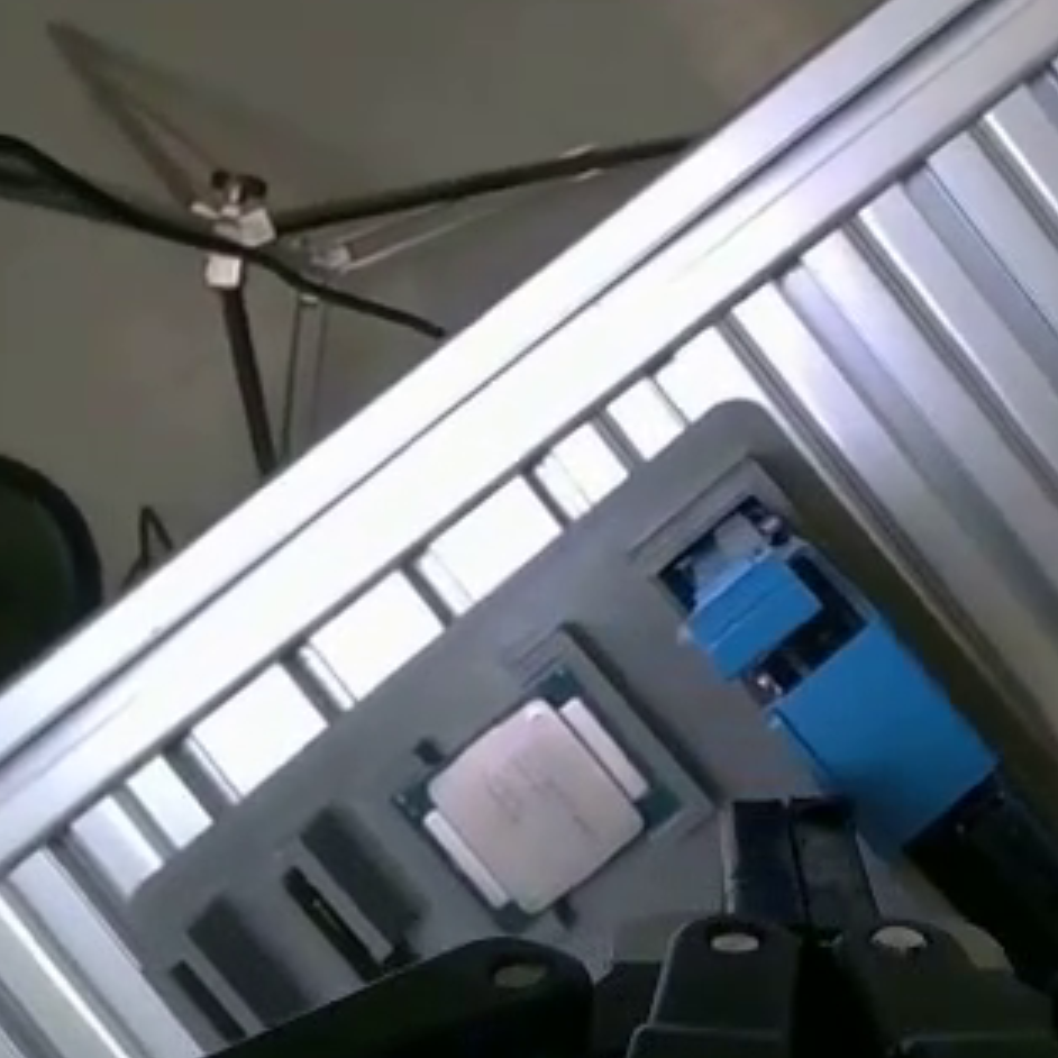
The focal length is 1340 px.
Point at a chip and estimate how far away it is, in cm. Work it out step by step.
Position in the image: (550, 793)
Edge pixels: (482, 734), (589, 877)
Span in the image = √((589 − 482)² + (877 − 734)²) = 179 px
Real span ≈ 4.4 cm
Depth = focal length × real span / span in the image = 1340 × 4.4 / 179 = 32.9 cm
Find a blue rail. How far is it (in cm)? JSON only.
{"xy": [833, 689], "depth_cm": 18.2}
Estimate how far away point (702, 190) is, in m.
0.340
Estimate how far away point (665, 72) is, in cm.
116.9
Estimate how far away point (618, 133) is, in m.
1.169
